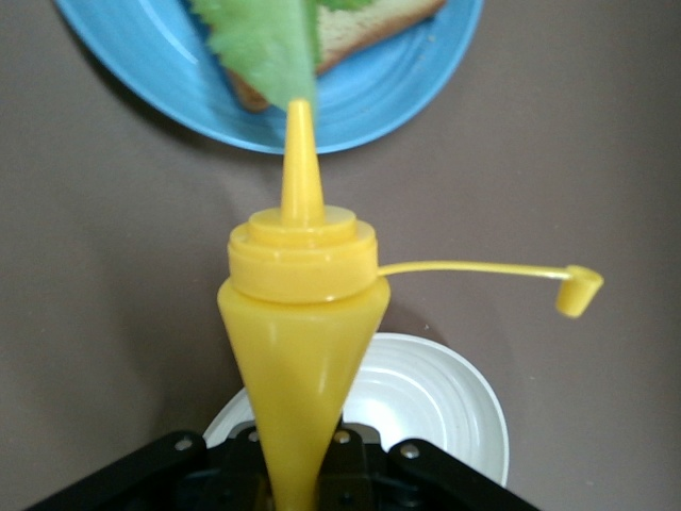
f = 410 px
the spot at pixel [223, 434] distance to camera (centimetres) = 21.4
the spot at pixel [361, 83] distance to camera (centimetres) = 21.4
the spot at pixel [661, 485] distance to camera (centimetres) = 35.1
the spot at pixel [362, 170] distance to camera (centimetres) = 23.2
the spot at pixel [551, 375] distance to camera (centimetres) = 29.6
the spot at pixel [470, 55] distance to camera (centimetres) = 24.0
